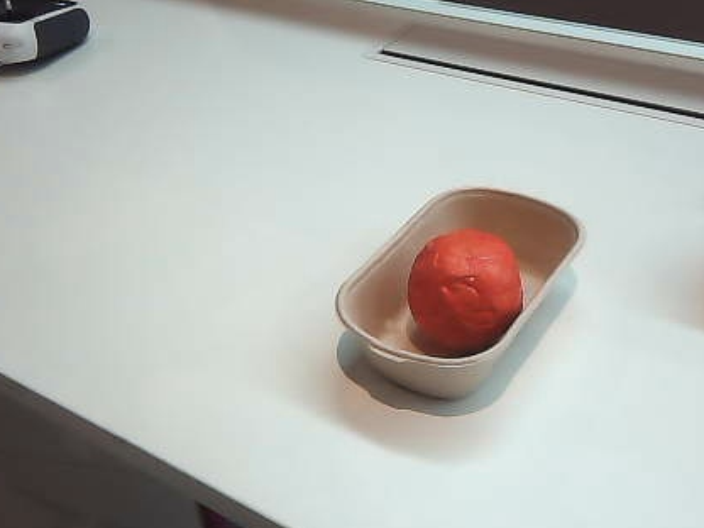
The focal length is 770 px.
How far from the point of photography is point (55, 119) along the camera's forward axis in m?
0.798

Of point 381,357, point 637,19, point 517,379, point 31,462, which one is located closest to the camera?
point 381,357

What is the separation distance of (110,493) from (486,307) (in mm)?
520

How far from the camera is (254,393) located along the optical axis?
0.478m

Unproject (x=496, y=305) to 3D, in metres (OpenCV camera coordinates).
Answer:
(0.086, 0.025, 0.453)

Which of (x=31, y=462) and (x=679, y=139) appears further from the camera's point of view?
(x=31, y=462)

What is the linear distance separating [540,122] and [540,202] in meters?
0.226

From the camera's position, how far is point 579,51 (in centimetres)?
87.2

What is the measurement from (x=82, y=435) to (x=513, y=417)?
268 mm

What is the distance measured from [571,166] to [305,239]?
248mm

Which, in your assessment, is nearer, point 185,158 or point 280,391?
point 280,391

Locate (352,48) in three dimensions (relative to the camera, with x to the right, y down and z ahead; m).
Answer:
(0.001, -0.253, 0.914)

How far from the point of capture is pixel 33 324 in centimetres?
54.2

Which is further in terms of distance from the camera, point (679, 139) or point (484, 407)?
point (679, 139)

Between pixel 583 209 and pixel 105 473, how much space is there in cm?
52.4

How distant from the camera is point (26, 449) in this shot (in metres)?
0.776

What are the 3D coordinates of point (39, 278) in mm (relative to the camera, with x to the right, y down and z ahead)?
(-234, 11, 584)

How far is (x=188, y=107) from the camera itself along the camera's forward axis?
0.805 metres

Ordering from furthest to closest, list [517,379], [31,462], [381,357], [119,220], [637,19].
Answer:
[637,19]
[31,462]
[119,220]
[517,379]
[381,357]

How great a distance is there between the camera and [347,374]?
0.486 meters

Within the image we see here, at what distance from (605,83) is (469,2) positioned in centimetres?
22.6

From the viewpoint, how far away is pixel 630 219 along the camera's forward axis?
0.607 m

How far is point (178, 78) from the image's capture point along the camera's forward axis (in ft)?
2.840
